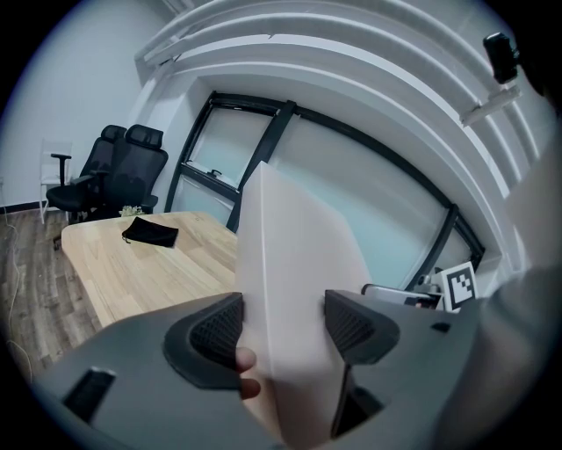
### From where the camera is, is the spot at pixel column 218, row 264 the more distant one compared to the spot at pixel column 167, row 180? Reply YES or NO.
NO

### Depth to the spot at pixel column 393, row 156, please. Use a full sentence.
The spot at pixel column 393, row 156 sits 75.6 centimeters from the camera.

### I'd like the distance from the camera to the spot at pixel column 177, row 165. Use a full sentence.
The distance from the camera to the spot at pixel column 177, row 165 is 111.9 centimeters.

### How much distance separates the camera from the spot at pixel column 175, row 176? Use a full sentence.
From where the picture was taken, the spot at pixel column 175, row 176 is about 115.2 centimeters away.

